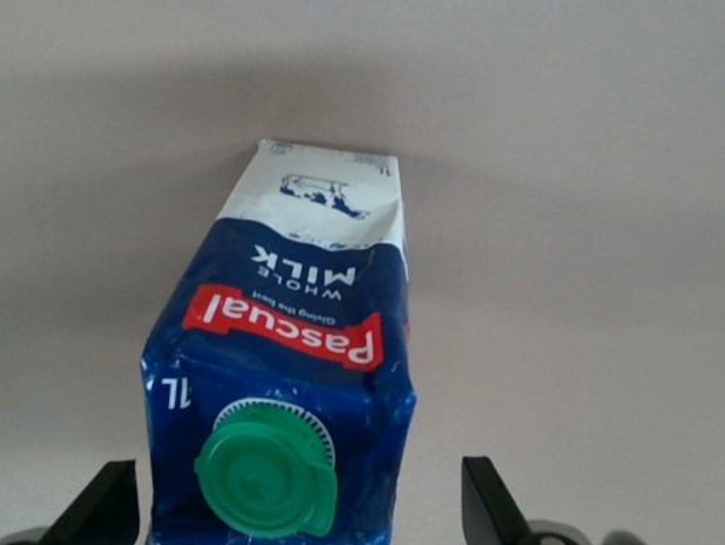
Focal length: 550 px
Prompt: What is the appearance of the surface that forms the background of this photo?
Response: A plain, light greyish surface.

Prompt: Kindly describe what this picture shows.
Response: The picture shows a blue and white carton of Pascual whole milk with a green cap, seen upside down against a plain light surface, with two dark gripper fingers at the lower edge.

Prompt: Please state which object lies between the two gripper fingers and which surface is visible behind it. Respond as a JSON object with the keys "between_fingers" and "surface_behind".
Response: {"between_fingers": "milk carton", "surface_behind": "plain light grey surface"}

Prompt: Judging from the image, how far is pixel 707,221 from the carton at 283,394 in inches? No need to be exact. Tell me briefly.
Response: Straight line: 11 inches.

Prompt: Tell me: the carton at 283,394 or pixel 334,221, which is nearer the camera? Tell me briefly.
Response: the carton at 283,394

